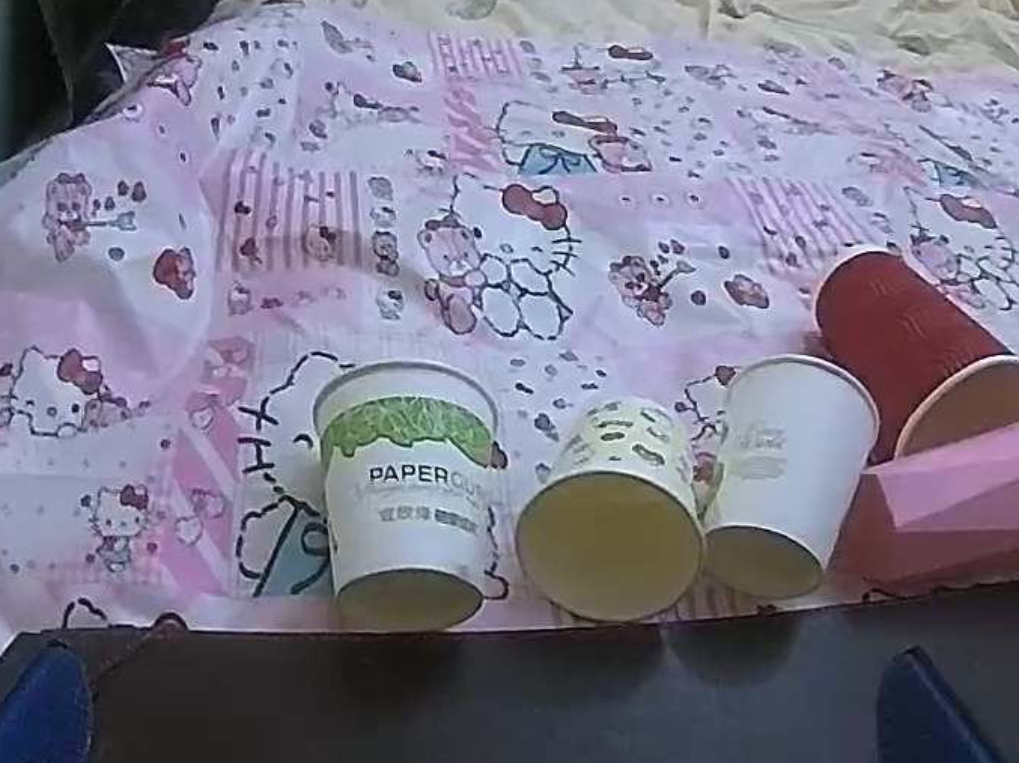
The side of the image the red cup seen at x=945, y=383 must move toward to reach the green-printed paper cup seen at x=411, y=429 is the left.
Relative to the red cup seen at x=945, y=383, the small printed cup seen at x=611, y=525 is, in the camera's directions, 6 inches left, 2 inches down and 2 inches back.
